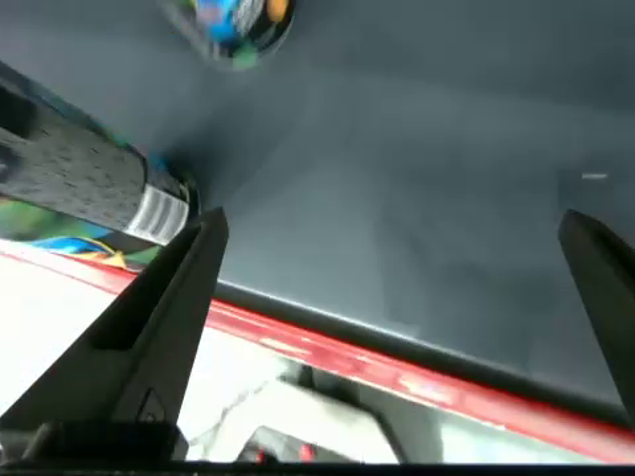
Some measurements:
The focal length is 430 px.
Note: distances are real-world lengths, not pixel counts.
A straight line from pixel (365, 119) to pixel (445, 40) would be 6 cm long.
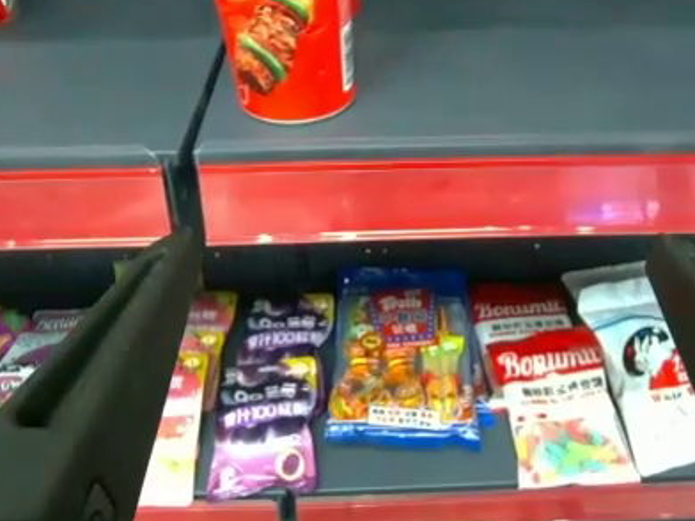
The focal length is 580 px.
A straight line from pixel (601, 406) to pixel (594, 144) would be 41 cm long.
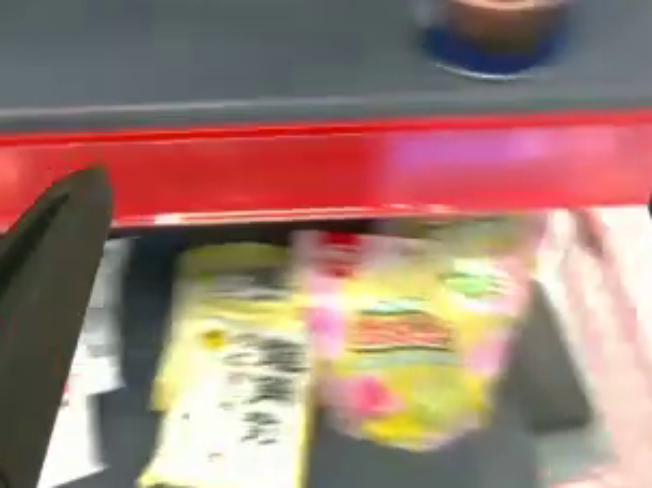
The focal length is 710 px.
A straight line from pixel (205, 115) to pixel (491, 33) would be 12 cm long.
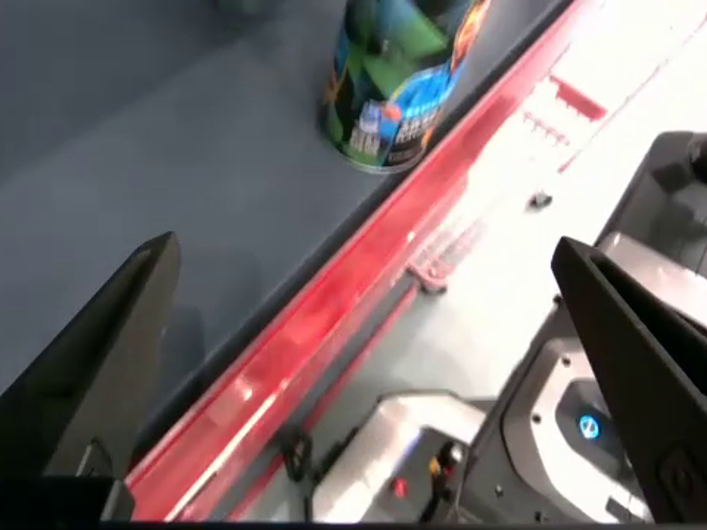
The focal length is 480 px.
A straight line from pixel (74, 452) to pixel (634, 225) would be 54 cm long.
